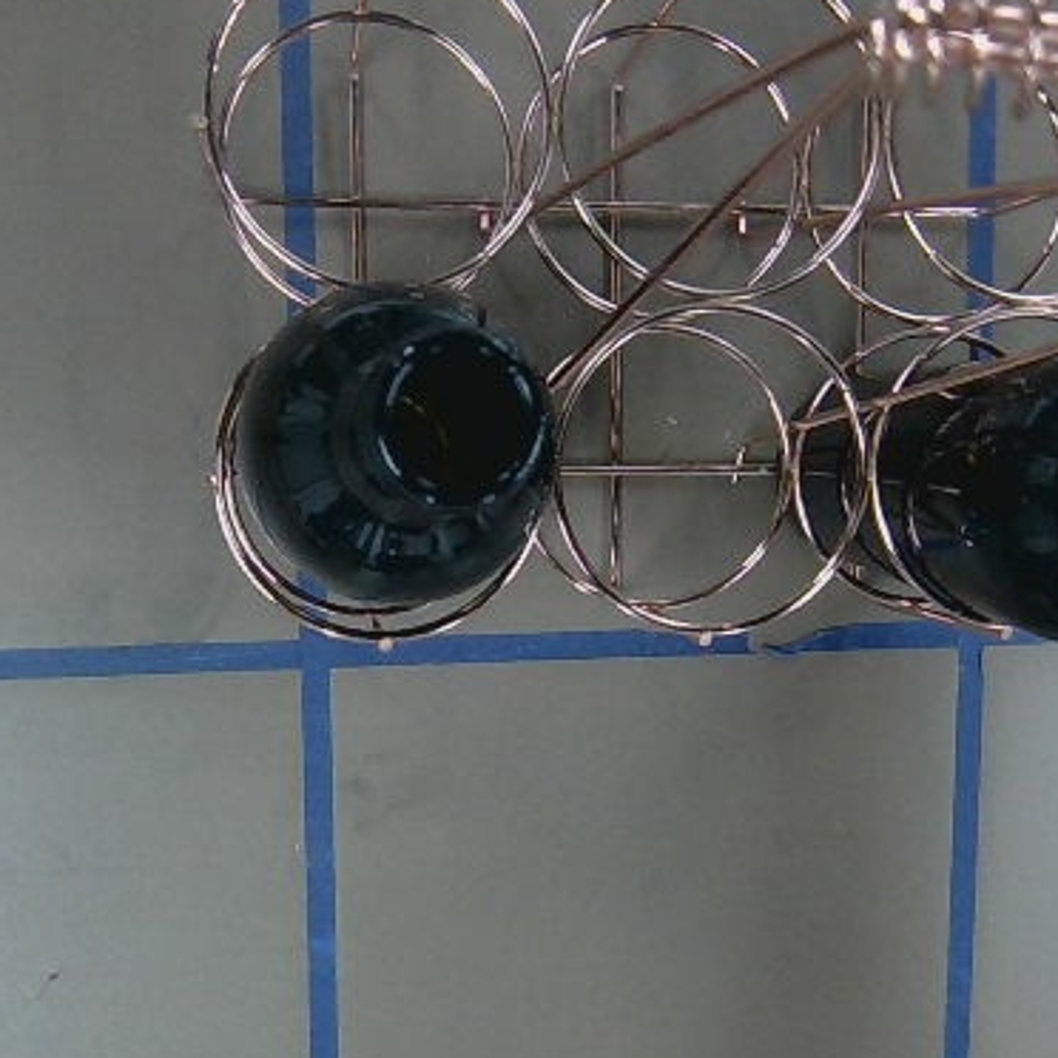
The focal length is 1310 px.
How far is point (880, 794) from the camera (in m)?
0.482
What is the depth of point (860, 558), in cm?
43.0
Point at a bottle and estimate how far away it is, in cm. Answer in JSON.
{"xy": [396, 439], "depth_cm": 19.4}
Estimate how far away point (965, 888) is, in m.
0.491
